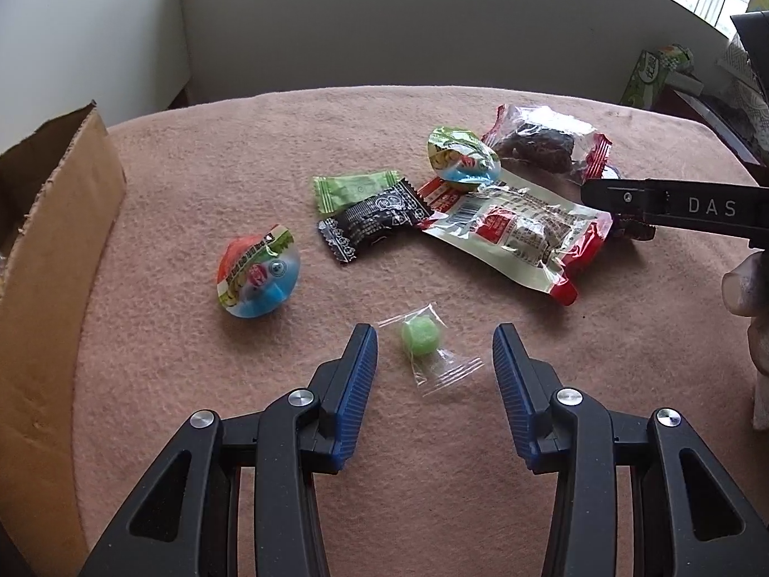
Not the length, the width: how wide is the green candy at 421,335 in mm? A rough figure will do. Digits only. 14
